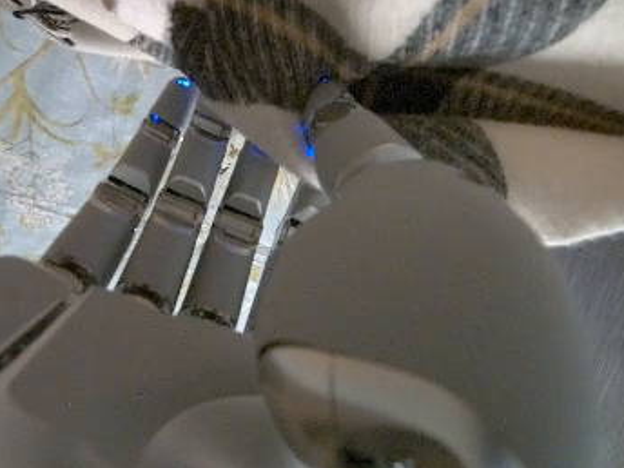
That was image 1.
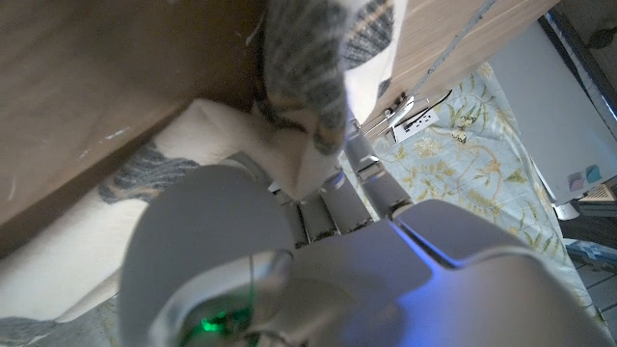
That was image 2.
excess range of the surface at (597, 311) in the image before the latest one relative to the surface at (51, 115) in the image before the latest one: 1.38 m
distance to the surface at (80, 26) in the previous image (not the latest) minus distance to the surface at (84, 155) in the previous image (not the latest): -0.23 m
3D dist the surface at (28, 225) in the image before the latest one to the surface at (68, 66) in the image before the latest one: 0.24 m
